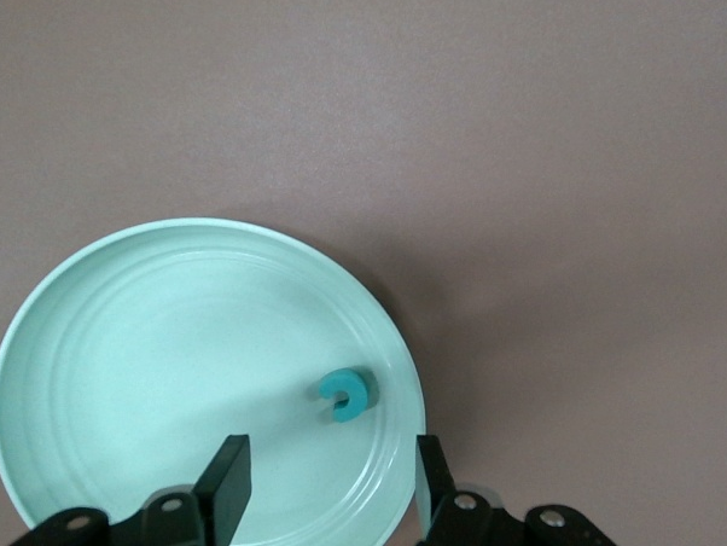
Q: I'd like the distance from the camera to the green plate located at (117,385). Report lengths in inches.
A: 9.0 in.
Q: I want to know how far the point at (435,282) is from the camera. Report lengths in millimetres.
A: 230 mm.
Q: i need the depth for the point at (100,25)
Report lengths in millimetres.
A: 209 mm.
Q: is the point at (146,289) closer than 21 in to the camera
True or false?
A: True.
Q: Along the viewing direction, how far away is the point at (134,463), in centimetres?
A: 23.4 cm.
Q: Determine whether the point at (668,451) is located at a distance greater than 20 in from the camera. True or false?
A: False.
